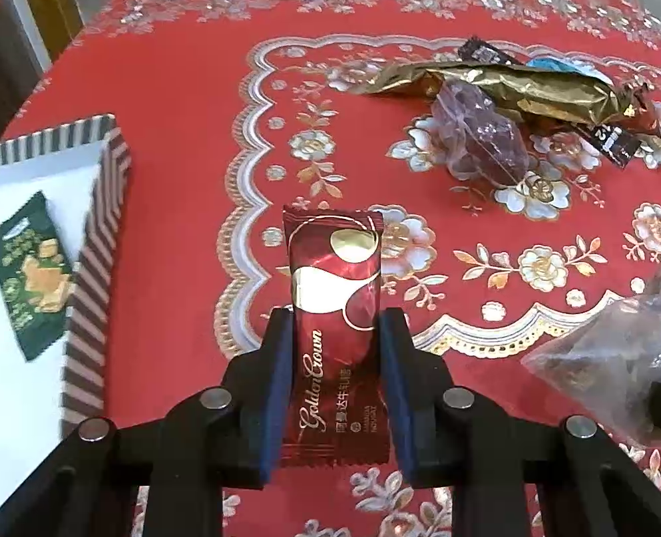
<question>Where in the image do you see a green packet, and how far from the camera (in mm)? If it isn't there, say 'can't see it'.</question>
<answer>(33,277), 181 mm</answer>
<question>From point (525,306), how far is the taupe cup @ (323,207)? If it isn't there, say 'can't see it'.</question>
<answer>can't see it</answer>
<question>Give a pixel on a red Golden Crown bar, and its distance along the optical axis in mm. If it isn't there, say 'can't see it'.</question>
<answer>(334,304), 123 mm</answer>
<question>Give the pixel coordinates of a red tablecloth. If it isn't there, say 'can't see it'.</question>
<answer>(196,98)</answer>
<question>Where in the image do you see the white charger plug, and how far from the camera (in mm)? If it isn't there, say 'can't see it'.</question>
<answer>can't see it</answer>
